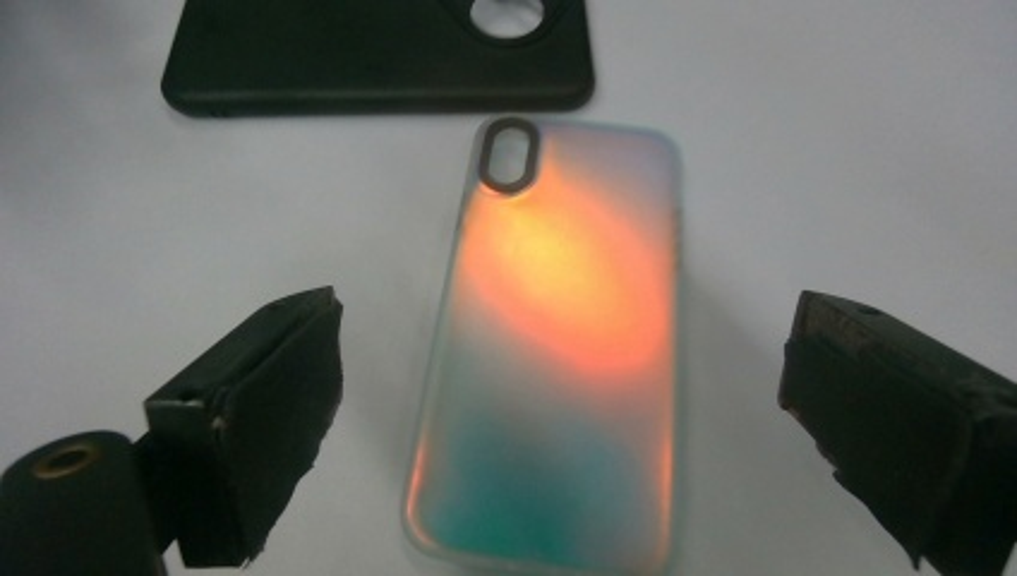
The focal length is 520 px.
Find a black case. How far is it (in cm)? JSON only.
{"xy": [372, 56], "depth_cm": 19.8}
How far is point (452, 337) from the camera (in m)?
0.167
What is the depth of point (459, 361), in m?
0.164
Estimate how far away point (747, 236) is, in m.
0.182
